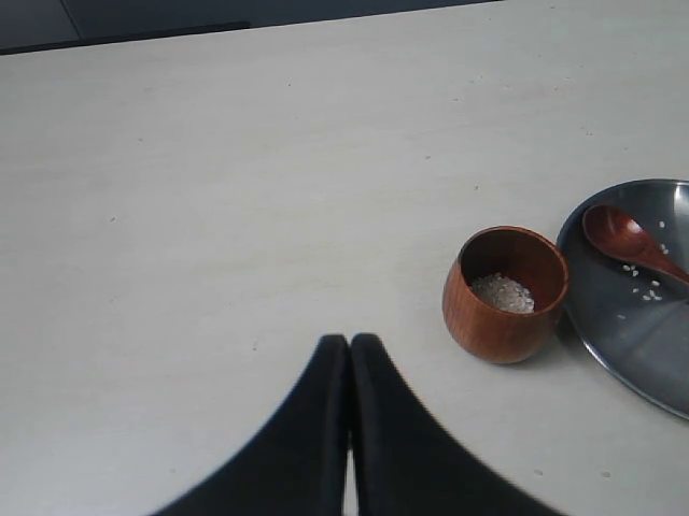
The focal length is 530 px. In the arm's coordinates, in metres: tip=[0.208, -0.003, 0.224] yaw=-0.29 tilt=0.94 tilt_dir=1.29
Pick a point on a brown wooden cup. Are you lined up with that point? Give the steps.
Brown wooden cup: at (498, 335)
Going straight down, the gripper lands at: (349, 507)
Gap right in the image ≈ 0.094 m
Gap up in the image ≈ 0.090 m
Image right, in the arm's axes = (cos(yaw), sin(yaw)) = (cos(-0.29), sin(-0.29)) = (0.958, -0.286)
Image up, in the arm's axes = (-sin(yaw), cos(yaw)) = (0.286, 0.958)
Move = gap right × image right + gap up × image up = 0.094 × (0.958, -0.286) + 0.090 × (0.286, 0.958) = (0.116, 0.059) m
New position = tip + move = (0.208, -0.003) + (0.116, 0.059) = (0.324, 0.056) m
Length of the move = √(0.116² + 0.059²) = 0.130 m
Lined up (within 0.02 m)? 0.130 ≥ 0.02, so no
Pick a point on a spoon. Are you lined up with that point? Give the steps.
Spoon: at (610, 230)
Going straight down, the gripper lands at: (349, 507)
Gap right in the image ≈ 0.209 m
Gap up in the image ≈ 0.197 m
Image right, in the arm's axes = (cos(yaw), sin(yaw)) = (cos(-0.29), sin(-0.29)) = (0.958, -0.286)
Image up, in the arm's axes = (-sin(yaw), cos(yaw)) = (0.286, 0.958)
Move = gap right × image right + gap up × image up = 0.209 × (0.958, -0.286) + 0.197 × (0.286, 0.958) = (0.257, 0.129) m
New position = tip + move = (0.208, -0.003) + (0.257, 0.129) = (0.465, 0.126) m
Length of the move = √(0.257² + 0.129²) = 0.288 m
Lined up (within 0.02 m)? 0.288 ≥ 0.02, so no
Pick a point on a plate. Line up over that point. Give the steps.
Plate: at (637, 335)
Going straight down, the gripper lands at: (349, 507)
Gap right in the image ≈ 0.207 m
Gap up in the image ≈ 0.110 m
Image right, in the arm's axes = (cos(yaw), sin(yaw)) = (cos(-0.29), sin(-0.29)) = (0.958, -0.286)
Image up, in the arm's axes = (-sin(yaw), cos(yaw)) = (0.286, 0.958)
Move = gap right × image right + gap up × image up = 0.207 × (0.958, -0.286) + 0.110 × (0.286, 0.958) = (0.230, 0.046) m
New position = tip + move = (0.208, -0.003) + (0.230, 0.046) = (0.438, 0.043) m
Length of the move = √(0.230² + 0.046²) = 0.235 m
Already lined up (within 0.02 m)? 0.235 ≥ 0.02, so no
